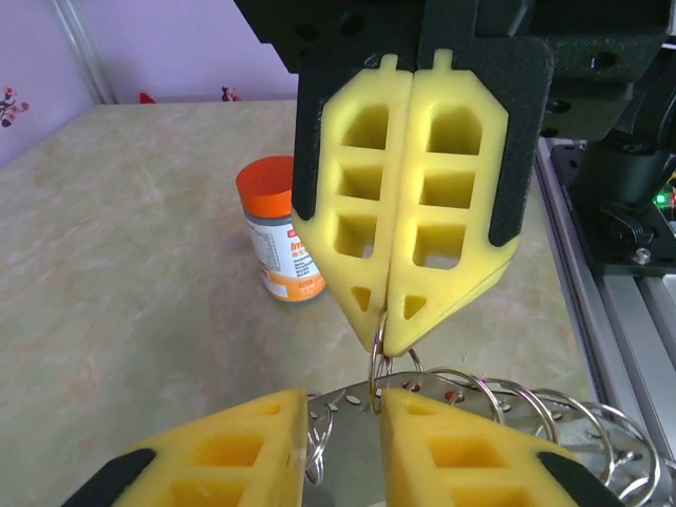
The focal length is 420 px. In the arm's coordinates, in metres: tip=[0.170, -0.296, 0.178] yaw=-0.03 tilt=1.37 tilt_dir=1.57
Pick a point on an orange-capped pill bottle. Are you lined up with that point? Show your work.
Orange-capped pill bottle: pixel (280, 246)
Spot straight below the gripper: below the image
Error right in the image ≈ -0.058 m
Error up in the image ≈ 0.172 m
Image right, in the arm's axes = (cos(yaw), sin(yaw)) = (cos(-0.03), sin(-0.03)) = (1.000, -0.030)
Image up, in the arm's axes = (-sin(yaw), cos(yaw)) = (0.030, 1.000)
Move = error right × image right + error up × image up = -0.058 × (1.000, -0.030) + 0.172 × (0.030, 1.000) = (-0.053, 0.174) m
Target = tip + move = (0.170, -0.296) + (-0.053, 0.174) = (0.117, -0.122) m
Distance to move = √((-0.053)² + 0.174²) = 0.182 m
Lined up (within 0.02 m)? 0.182 ≥ 0.02, so no
